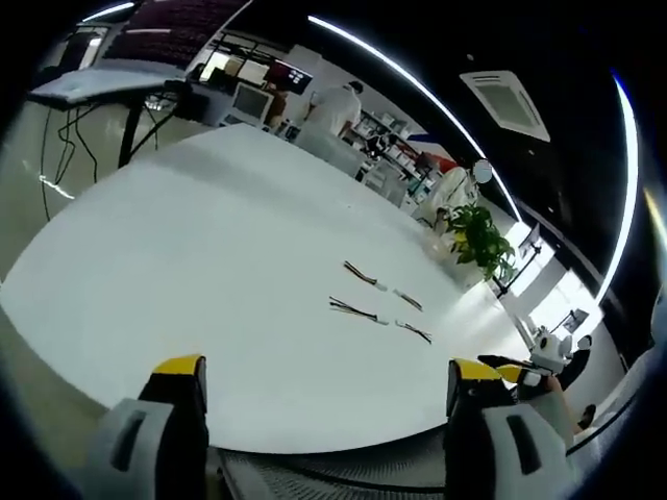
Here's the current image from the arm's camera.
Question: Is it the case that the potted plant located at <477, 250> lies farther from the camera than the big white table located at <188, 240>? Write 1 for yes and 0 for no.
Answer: 1

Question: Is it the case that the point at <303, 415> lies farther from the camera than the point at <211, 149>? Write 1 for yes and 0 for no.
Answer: 0

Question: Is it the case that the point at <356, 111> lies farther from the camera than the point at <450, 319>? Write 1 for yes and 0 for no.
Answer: 1

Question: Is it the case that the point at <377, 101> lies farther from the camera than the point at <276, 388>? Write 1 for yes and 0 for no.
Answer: 1

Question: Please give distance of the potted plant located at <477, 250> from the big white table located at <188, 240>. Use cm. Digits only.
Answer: 91.9

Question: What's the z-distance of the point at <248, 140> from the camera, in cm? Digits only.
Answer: 68.1

